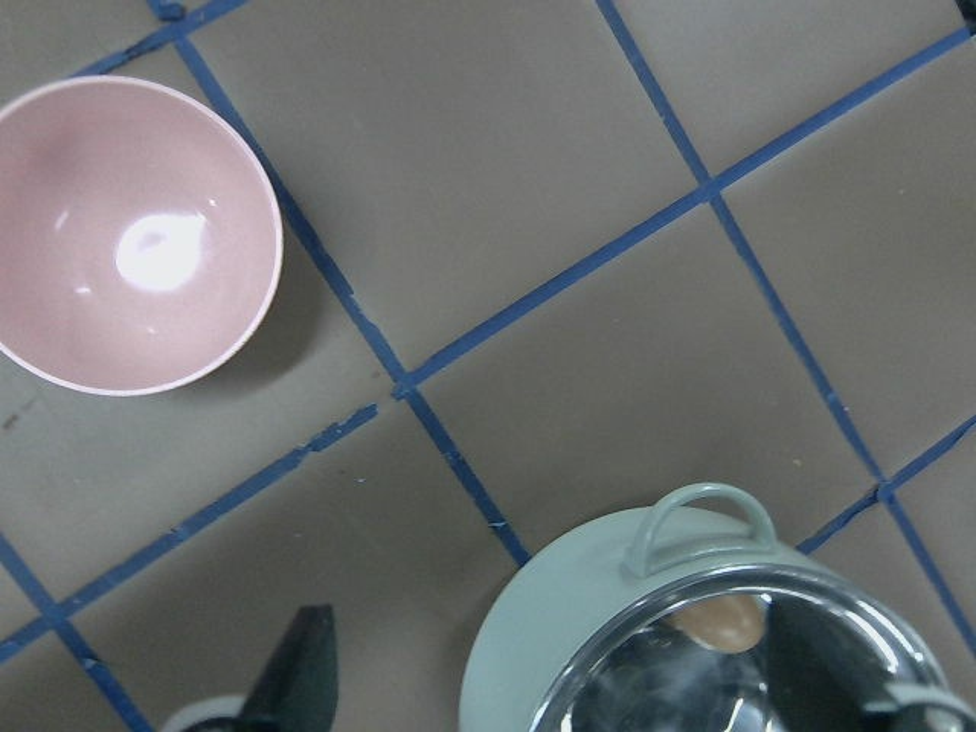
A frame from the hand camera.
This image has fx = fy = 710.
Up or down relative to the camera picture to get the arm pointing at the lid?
down
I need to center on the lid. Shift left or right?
right
